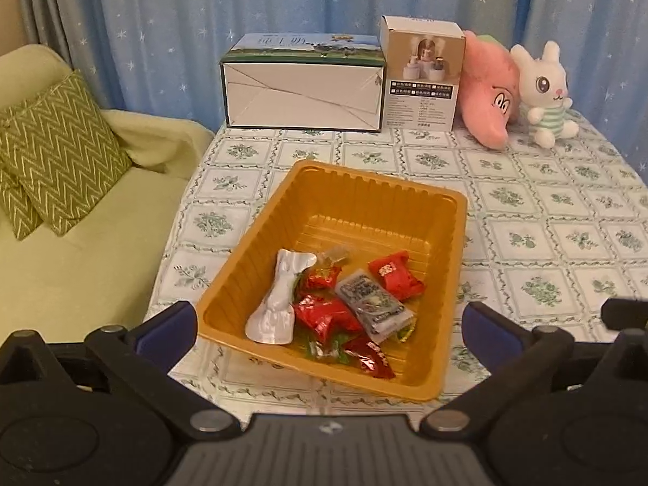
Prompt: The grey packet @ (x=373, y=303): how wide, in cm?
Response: 4.0

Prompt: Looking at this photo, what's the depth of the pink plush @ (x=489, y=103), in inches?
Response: 26.3

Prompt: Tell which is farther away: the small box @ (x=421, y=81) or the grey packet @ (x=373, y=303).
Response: small box

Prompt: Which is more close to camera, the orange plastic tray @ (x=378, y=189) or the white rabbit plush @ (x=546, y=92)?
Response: orange plastic tray

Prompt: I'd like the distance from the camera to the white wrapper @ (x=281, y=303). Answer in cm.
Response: 38.6

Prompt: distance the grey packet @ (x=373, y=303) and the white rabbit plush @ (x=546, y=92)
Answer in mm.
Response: 517

